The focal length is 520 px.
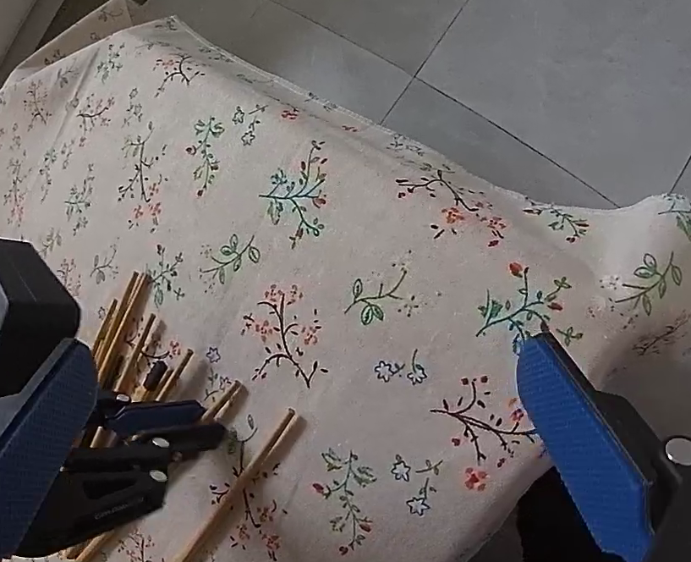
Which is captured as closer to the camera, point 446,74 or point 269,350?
point 269,350

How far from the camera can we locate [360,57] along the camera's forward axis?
58.4cm

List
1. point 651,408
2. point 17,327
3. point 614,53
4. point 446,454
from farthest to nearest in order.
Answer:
point 614,53, point 651,408, point 446,454, point 17,327

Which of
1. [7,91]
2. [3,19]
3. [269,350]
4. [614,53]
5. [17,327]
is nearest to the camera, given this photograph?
[17,327]

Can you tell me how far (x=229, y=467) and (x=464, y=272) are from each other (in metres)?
0.167

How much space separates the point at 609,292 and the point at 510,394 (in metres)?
0.059

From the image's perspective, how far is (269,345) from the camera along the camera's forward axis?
0.273 metres

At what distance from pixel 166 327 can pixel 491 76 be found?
0.405 meters

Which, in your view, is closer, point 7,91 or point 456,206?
point 456,206

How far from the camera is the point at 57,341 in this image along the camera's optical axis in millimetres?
159

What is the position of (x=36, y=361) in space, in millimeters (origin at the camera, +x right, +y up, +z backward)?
(-104, -31, -155)

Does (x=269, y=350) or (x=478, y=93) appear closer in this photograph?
(x=269, y=350)

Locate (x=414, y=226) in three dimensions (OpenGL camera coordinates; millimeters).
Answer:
(32, 25, -239)

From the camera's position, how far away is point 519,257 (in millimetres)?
215

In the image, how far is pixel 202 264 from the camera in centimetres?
30.4

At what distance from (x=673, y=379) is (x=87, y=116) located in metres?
0.567

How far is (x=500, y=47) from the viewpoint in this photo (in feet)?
1.633

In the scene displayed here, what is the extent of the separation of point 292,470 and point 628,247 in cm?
19.4

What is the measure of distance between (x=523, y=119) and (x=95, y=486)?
0.475 m

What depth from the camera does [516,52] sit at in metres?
0.488

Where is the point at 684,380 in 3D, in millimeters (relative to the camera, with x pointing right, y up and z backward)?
(300, -100, -388)

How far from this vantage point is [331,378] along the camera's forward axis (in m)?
0.252

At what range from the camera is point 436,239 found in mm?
233
